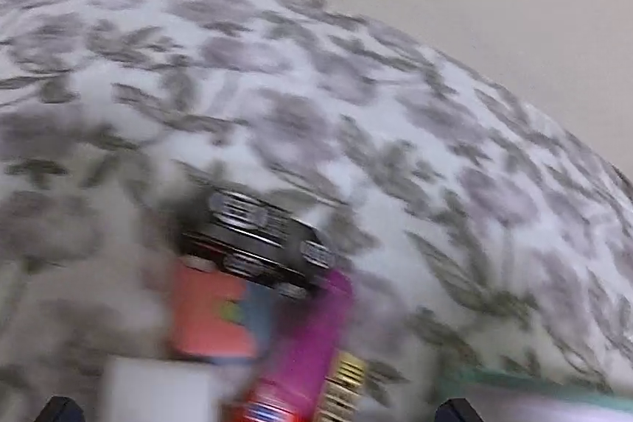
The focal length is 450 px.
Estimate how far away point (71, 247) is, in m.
0.22
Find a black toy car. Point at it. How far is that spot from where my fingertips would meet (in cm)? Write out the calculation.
Where the fingertips would meet: pixel (255, 396), depth ≈ 13.1 cm
Black toy car: pixel (235, 233), depth ≈ 18.4 cm
Forward = object depth − fingertip depth = 18.4 − 13.1 = 5.3 cm
Right of the fingertips ≈ -0.8 cm
Down from the fingertips ≈ -5.3 cm
Straight-line distance = √(forward² + right² + down²) = √(5.3² + (-0.8)² + (-5.3)²) = 7.5 cm
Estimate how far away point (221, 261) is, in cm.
19.2
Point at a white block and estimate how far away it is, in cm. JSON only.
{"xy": [157, 415], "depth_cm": 16.0}
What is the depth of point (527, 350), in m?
0.23
